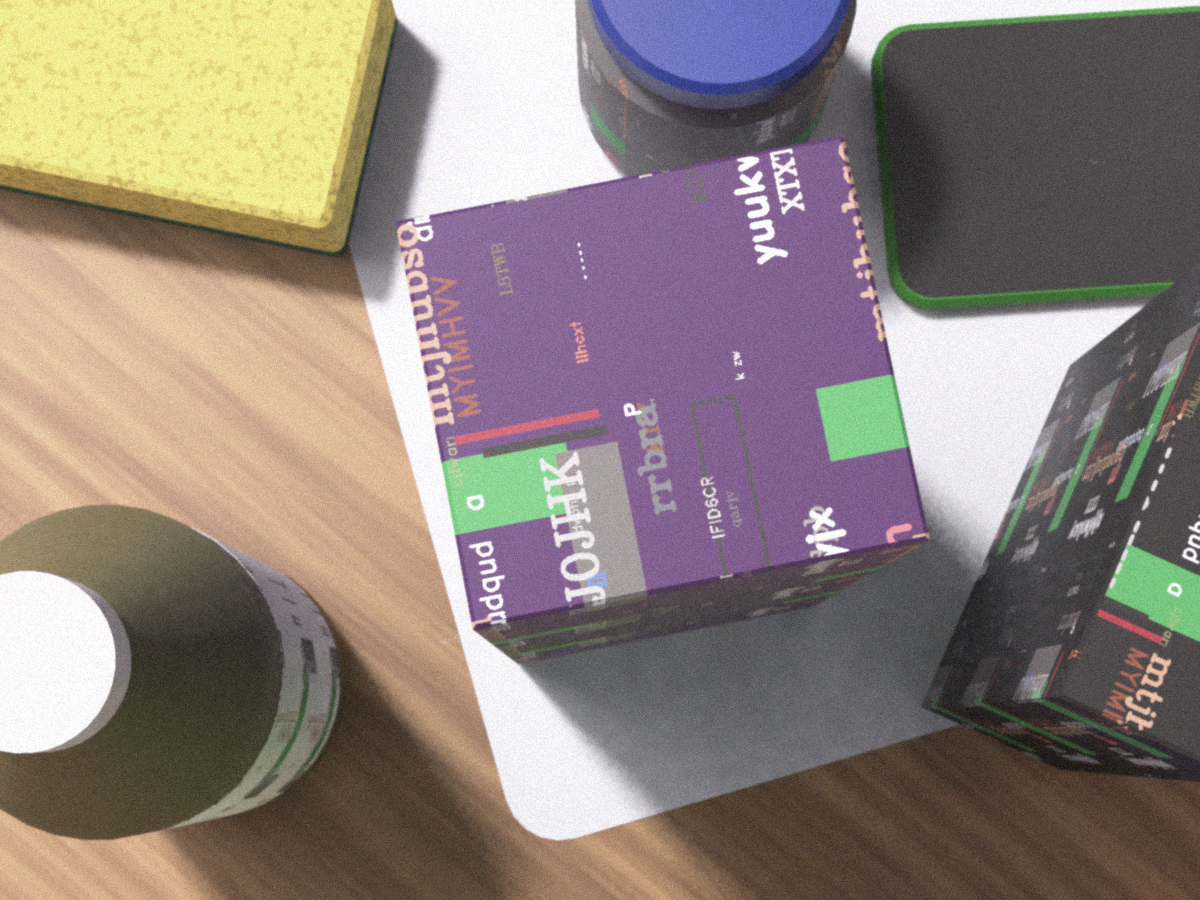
The spot at pixel (1111, 373) lies at roughly 50.3 cm from the camera.
The actual distance between the box at (662, 400) and the spot at pixel (465, 390) is close to 3.2 cm.
The spot at pixel (49, 622) and the bottle at (154, 676) sit about 3.1 cm from each other.
Going straight from the spot at pixel (83, 17) to the spot at pixel (1152, 274) covers 27.1 cm.
